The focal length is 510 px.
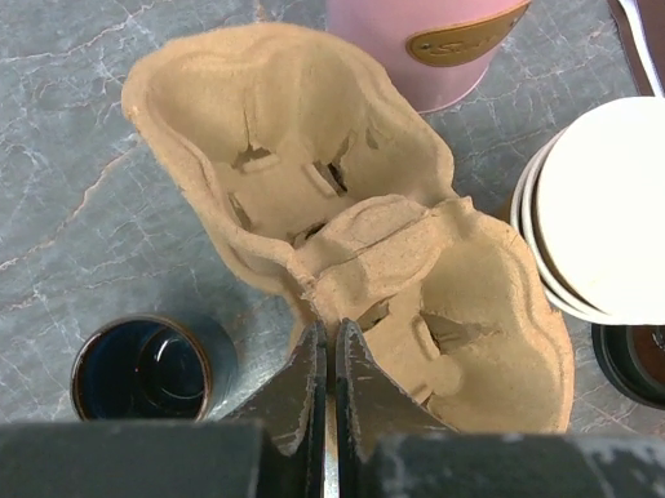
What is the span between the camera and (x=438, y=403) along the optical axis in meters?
0.212

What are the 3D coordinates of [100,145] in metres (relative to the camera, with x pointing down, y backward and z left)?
(-0.065, -0.321, 0.146)

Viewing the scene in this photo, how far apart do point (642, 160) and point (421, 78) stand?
0.118 m

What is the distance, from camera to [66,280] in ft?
1.024

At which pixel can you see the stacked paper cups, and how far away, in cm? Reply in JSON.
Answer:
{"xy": [635, 205], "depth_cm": 19.3}

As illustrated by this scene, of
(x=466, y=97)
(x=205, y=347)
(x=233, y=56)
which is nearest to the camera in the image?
(x=233, y=56)

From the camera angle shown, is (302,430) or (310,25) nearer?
(302,430)

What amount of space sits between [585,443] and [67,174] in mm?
345

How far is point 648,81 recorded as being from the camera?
1.040ft

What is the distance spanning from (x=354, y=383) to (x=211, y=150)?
133mm

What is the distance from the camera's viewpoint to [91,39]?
1.079 feet

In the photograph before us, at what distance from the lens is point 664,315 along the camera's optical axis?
0.616 ft

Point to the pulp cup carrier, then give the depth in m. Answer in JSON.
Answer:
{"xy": [358, 217], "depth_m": 0.167}

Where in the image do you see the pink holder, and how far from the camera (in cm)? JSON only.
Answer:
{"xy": [434, 10], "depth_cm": 20.9}

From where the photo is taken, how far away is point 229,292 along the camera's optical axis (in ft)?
1.014

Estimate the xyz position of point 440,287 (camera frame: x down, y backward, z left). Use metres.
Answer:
(0.015, -0.197, -0.042)

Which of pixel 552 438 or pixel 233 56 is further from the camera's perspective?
pixel 233 56

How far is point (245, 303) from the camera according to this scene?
30.8 centimetres

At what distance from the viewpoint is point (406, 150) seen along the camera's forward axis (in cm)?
19.8

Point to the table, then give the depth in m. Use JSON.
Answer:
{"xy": [22, 152], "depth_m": 0.322}

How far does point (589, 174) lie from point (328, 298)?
0.117m
